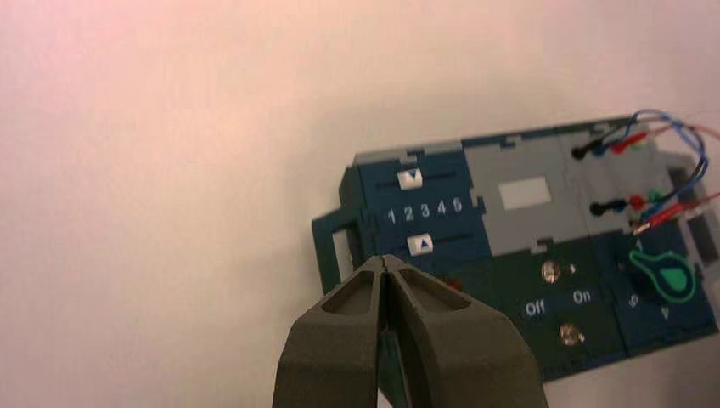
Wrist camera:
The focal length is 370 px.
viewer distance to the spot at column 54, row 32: 13 inches
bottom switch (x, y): column 571, row 334
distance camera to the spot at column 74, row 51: 13 inches
